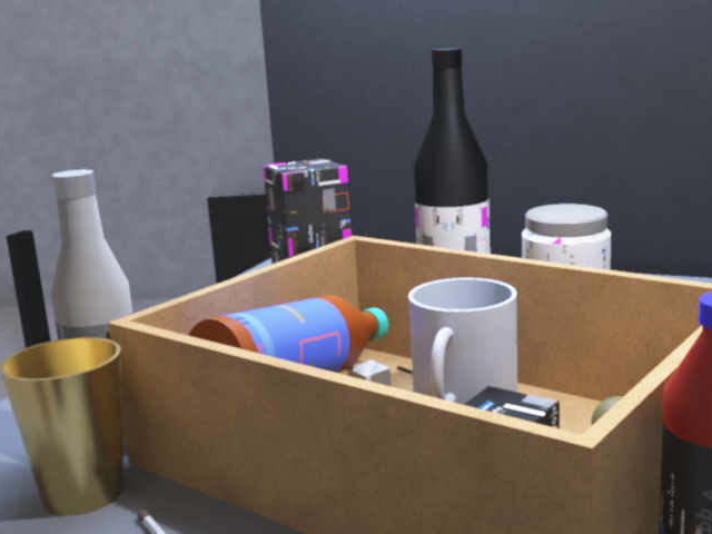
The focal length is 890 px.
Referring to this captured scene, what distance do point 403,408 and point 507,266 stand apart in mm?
304

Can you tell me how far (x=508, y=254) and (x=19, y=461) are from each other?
702 millimetres

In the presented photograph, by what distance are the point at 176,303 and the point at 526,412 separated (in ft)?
0.964

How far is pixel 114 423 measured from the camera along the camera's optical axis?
657 millimetres

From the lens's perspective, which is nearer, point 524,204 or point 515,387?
point 515,387

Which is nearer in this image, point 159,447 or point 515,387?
point 159,447

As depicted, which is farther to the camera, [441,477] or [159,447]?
[159,447]

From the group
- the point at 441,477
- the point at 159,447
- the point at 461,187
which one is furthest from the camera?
the point at 461,187

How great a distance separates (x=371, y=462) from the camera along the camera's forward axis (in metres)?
0.556

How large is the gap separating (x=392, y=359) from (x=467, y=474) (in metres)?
0.392

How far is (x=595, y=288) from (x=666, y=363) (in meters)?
0.203

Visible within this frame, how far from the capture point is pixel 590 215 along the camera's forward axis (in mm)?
805

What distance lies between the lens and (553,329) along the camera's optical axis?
0.785 m

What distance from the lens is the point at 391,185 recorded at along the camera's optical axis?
1267 mm

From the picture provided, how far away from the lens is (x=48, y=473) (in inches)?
25.43

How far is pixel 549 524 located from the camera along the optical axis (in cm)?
48.1

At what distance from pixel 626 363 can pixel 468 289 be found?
0.490ft

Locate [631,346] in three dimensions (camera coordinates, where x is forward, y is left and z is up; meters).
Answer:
(0.741, -0.231, -0.067)

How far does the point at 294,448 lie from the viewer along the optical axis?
0.598m

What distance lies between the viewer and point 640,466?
51.3cm

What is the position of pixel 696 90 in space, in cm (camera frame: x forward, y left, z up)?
(106.4, -41.2, 21.3)

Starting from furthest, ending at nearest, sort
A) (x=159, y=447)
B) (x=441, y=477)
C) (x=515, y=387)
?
(x=515, y=387)
(x=159, y=447)
(x=441, y=477)

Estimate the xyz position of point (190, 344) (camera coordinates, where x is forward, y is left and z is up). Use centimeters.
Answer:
(64.0, 11.7, -5.5)
